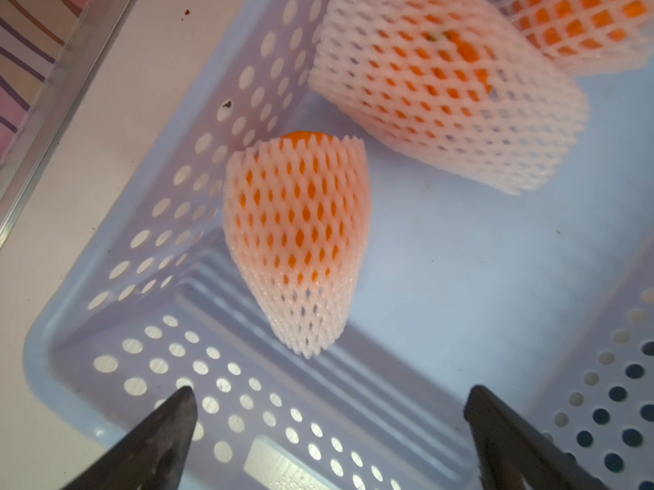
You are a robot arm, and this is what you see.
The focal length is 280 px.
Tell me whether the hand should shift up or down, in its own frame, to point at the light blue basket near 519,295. Down.
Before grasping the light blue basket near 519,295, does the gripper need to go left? No.
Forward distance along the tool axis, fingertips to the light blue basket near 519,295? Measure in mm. 88 mm.
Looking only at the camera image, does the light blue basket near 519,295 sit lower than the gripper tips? No.
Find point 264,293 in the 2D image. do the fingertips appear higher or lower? Lower.
